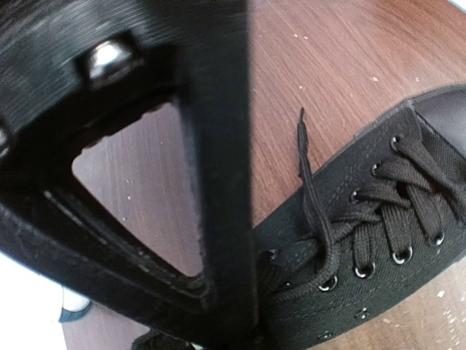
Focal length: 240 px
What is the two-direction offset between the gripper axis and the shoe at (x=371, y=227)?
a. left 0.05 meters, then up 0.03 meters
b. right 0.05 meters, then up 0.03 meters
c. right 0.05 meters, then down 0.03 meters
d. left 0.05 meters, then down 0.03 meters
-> b. right 0.05 meters, then up 0.03 meters
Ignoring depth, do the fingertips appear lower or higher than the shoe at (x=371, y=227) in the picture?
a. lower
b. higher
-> a. lower
